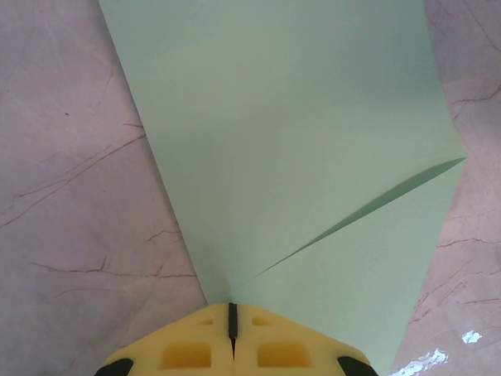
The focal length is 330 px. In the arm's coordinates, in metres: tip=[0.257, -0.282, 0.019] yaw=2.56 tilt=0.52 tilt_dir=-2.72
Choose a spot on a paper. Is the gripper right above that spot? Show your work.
Paper: pixel (294, 116)
Spot straight below the gripper: (230, 318)
Gap right in the picture ~ 0.020 m
Gap up in the picture ~ 0.060 m
Picture right, in the arm's axes = (cos(yaw), sin(yaw)) = (cos(2.56), sin(2.56)) = (-0.836, 0.549)
Picture up, in the arm's axes = (-sin(yaw), cos(yaw)) = (-0.549, -0.836)
Move = gap right * picture right + gap up * picture up = 0.020 * (-0.836, 0.549) + 0.060 * (-0.549, -0.836) = (-0.050, -0.039) m
New position = tip + move = (0.257, -0.282) + (-0.050, -0.039) = (0.207, -0.321) m
Length of the move = sqrt((-0.050)**2 + (-0.039)**2) = 0.063 m
Lined up (within 0.02 m)? 0.063 >= 0.02, so no
